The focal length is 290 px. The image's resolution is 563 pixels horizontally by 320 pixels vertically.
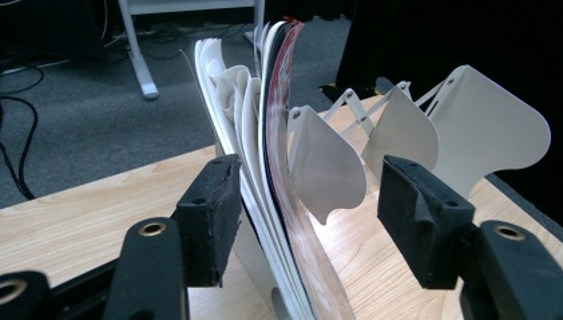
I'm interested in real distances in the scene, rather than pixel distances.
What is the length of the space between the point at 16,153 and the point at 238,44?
1292 mm

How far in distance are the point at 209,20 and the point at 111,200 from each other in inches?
76.83

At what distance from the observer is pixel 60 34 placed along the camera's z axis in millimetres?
1278

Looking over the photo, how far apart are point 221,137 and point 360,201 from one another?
0.18 m

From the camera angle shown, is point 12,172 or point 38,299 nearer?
point 38,299

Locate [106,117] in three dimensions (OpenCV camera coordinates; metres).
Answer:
(-0.801, -0.195, 1.322)

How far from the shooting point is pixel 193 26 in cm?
197.4

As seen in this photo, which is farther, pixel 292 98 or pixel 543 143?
pixel 292 98

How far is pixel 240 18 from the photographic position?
2.08 meters

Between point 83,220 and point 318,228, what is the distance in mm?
287

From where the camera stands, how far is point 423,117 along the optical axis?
1.044 feet

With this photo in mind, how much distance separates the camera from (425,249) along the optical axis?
0.07m

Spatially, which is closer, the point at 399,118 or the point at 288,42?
the point at 288,42

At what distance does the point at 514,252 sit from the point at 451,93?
393 millimetres

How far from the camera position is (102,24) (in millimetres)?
1613

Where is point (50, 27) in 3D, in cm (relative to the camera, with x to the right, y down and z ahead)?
(-100.6, -57.6, 125.8)

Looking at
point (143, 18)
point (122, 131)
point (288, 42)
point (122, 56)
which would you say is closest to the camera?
point (288, 42)

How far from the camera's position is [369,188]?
43.1cm

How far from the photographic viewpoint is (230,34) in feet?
6.46

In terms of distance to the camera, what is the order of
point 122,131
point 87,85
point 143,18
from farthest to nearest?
point 143,18
point 87,85
point 122,131

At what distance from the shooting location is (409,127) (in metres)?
0.34

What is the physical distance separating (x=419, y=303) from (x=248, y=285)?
19.8 centimetres

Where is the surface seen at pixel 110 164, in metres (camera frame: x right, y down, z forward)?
(-0.686, 0.016, 1.159)
